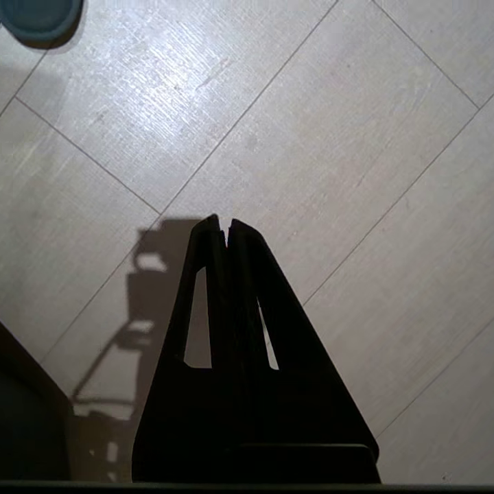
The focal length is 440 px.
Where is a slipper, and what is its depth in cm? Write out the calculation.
Position in the image: (38, 21)
Endpoints: (0, 21), (75, 21)
Size in the image = 75 − 0 = 75 px
Physical size ≈ 7.3 cm
Distance from the camera = focal length × physical size ÷ size in the image = 440 × 7.3 ÷ 75 = 42.8 cm
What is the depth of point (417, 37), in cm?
46.1
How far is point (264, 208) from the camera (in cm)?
49.7
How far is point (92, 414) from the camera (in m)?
0.55
